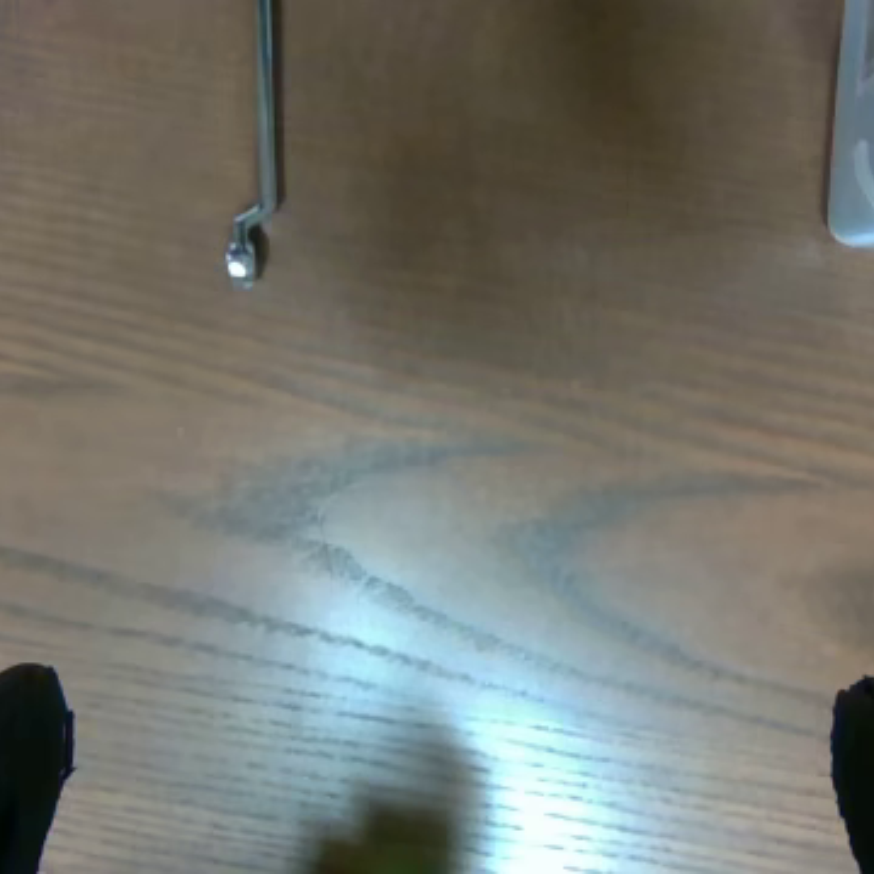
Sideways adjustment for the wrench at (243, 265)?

7.0 cm left

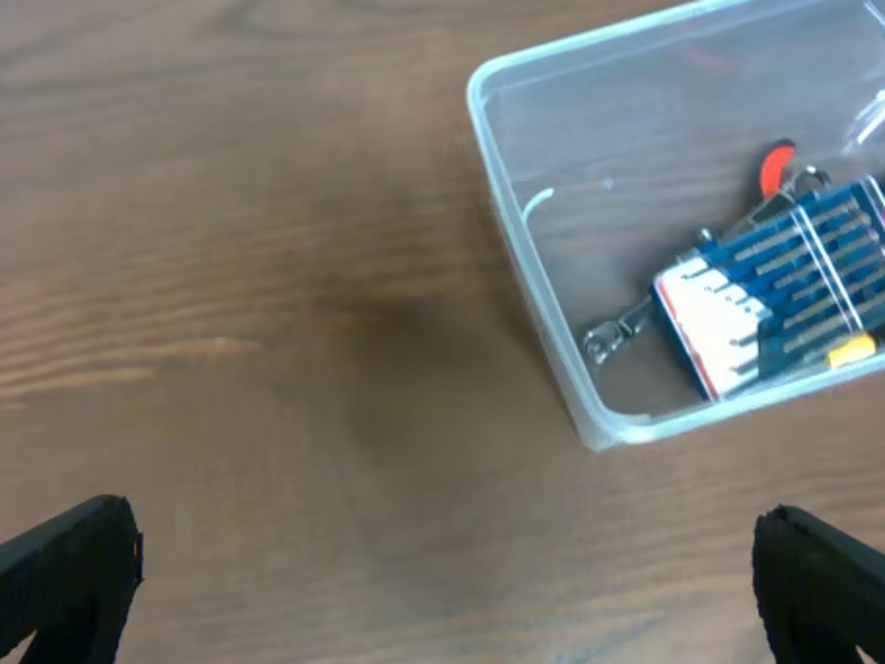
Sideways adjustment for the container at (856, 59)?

25.6 cm right

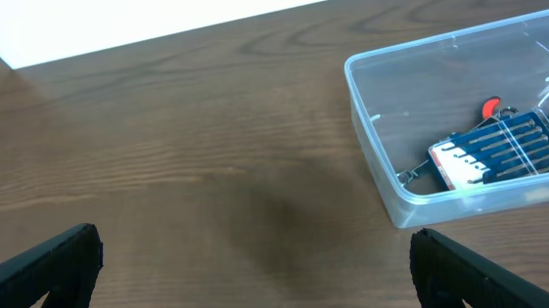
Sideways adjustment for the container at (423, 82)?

23.1 cm right

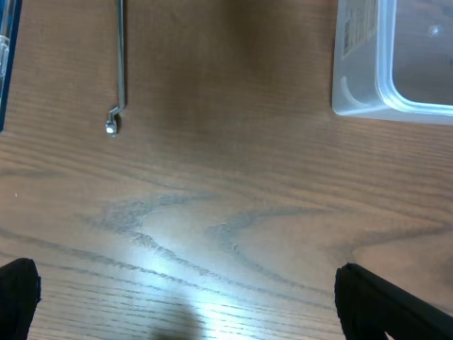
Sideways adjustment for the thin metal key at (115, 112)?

6.5 cm left

